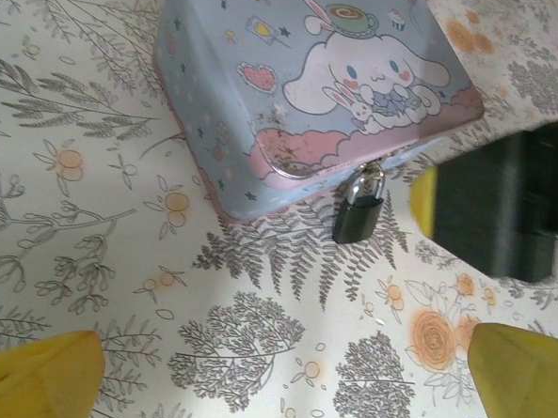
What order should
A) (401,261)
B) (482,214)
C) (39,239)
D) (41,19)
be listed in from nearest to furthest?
(482,214) → (39,239) → (41,19) → (401,261)

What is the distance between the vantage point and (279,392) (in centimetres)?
19.5

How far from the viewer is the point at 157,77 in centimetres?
22.6

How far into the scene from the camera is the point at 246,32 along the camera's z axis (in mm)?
166

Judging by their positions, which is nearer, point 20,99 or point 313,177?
point 313,177

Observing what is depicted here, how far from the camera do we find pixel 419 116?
8.01 inches

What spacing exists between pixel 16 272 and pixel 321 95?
0.162 metres

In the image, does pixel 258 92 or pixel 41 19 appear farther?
pixel 41 19

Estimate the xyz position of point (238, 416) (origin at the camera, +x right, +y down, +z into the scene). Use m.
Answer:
(-0.020, 0.104, 0.182)

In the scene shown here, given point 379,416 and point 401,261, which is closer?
point 379,416

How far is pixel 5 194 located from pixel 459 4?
49.7 cm

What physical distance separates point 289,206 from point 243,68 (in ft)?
0.329

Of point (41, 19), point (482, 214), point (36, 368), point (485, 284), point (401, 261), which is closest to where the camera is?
point (36, 368)

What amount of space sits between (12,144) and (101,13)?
0.102m

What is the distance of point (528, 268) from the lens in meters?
0.142

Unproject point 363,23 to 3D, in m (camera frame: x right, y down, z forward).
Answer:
(0.048, -0.106, 0.209)

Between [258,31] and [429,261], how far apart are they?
0.202 m

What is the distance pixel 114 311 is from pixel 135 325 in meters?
0.012

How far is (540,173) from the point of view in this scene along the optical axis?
0.141 meters

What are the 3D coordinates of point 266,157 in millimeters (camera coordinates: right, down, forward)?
(-5, -21, 149)

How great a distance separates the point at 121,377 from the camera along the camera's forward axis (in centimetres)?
16.6

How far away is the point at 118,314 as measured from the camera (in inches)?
6.86

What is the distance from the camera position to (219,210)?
211 mm
